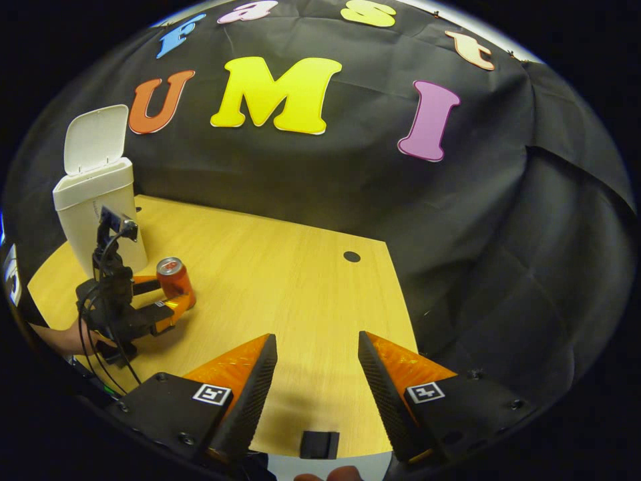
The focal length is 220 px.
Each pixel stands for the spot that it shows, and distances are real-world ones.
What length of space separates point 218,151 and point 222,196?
0.597 feet

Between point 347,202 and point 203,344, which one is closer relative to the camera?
point 203,344

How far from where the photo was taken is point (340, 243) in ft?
2.325

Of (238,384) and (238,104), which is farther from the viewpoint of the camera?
(238,104)

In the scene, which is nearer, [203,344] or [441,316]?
[203,344]

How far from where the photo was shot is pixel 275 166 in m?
0.592

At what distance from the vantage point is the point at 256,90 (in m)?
0.445

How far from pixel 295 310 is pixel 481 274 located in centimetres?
67.2

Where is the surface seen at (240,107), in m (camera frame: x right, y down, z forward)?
(-0.230, -0.442, 0.478)

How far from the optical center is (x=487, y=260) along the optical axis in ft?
1.960

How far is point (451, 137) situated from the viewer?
1.552 ft

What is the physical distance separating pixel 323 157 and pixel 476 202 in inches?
21.01

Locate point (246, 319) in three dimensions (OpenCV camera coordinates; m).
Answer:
(-0.147, 0.177, 0.378)

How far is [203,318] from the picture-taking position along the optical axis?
1.145 ft

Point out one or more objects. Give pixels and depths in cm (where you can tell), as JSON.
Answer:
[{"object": "worktop", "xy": [290, 280], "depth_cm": 50.8}, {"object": "bin", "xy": [84, 198]}, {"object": "pop can", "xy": [174, 280], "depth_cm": 30.5}]

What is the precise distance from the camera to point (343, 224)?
2.334 feet

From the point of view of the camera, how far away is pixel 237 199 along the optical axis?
671 mm

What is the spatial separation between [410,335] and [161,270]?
530mm
